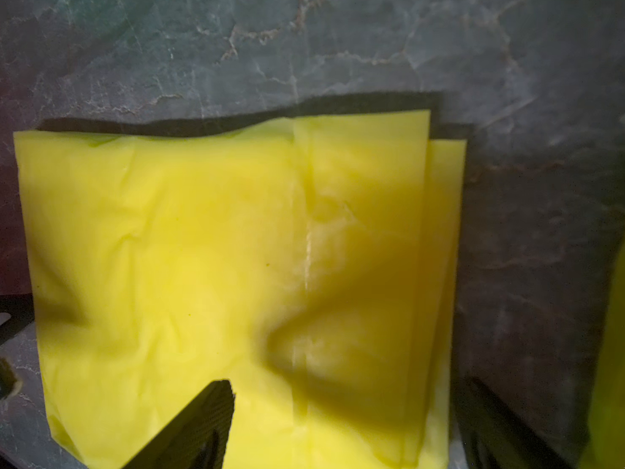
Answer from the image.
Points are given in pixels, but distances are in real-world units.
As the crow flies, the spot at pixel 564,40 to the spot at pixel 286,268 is 4.1 inches.
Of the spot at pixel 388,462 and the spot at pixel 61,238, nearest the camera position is the spot at pixel 388,462.
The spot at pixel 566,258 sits 3.0 inches from the camera.
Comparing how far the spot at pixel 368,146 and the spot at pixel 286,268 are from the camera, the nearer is the spot at pixel 368,146.
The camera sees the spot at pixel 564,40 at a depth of 2.8 inches.
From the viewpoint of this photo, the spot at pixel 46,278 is 7.0 inches away.
